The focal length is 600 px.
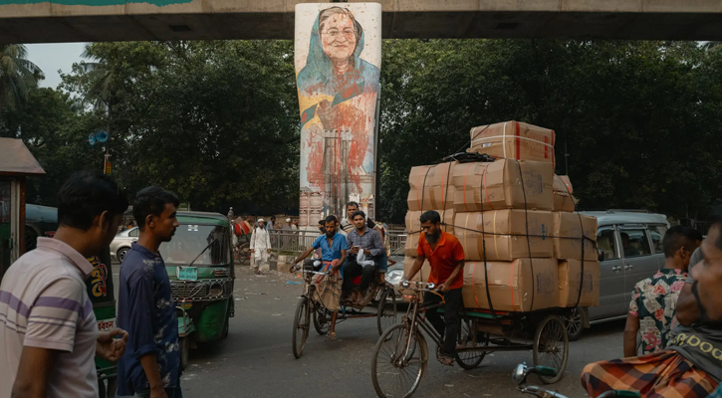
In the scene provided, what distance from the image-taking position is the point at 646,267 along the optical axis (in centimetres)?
935

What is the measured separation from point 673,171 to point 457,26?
10.0 meters

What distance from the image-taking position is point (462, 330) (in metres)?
6.40

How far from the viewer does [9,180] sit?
235 inches

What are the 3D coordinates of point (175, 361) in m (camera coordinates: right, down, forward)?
(-0.94, 0.82, 3.01)

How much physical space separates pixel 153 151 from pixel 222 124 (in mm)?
3587

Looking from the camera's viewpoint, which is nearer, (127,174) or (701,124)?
(701,124)

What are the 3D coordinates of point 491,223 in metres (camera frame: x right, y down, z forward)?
(1.31, 0.24, 5.96)

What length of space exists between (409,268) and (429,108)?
1999cm

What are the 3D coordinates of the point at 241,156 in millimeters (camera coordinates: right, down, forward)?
(-5836, -2067, 29094)

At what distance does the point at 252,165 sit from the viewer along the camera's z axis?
29.3 meters

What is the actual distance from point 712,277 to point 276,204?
3176cm

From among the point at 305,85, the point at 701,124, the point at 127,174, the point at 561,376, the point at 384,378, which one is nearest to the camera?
the point at 384,378

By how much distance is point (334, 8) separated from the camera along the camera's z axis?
61.7ft

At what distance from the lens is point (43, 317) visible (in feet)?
5.91

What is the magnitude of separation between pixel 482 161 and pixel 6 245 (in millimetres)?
4941

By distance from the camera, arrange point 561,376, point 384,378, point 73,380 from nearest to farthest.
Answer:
point 73,380 < point 384,378 < point 561,376

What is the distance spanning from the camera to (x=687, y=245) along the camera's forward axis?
13.1ft

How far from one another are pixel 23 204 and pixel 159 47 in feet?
84.8

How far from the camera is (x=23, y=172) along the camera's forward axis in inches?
232

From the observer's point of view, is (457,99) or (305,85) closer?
(305,85)

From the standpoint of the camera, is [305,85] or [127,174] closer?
[305,85]

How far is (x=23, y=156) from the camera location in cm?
604
